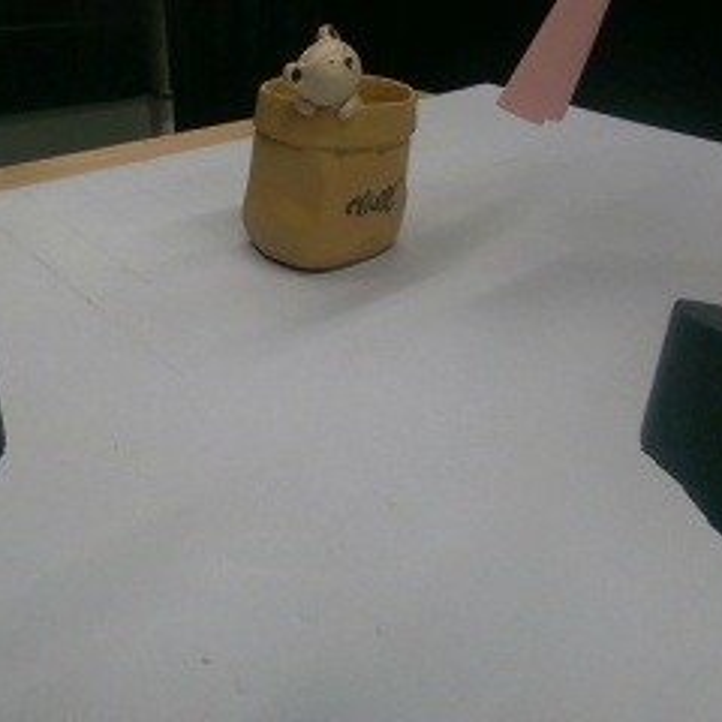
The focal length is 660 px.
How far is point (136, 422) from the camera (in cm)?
22.4
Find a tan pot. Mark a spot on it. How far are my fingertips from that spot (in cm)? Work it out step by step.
Where the fingertips would meet: pixel (319, 333), depth ~ 10.8 cm
Tan pot: pixel (326, 194), depth ~ 29.6 cm
Ahead = object depth - fingertip depth = 29.6 - 10.8 = 18.8 cm
Right of the fingertips ~ 1.2 cm
Down from the fingertips ~ -7.2 cm
Total distance = sqrt(ahead**2 + right**2 + down**2) = sqrt(18.8**2 + 1.2**2 + (-7.2)**2) = 20.2 cm
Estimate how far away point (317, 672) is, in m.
0.153
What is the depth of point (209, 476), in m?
0.204
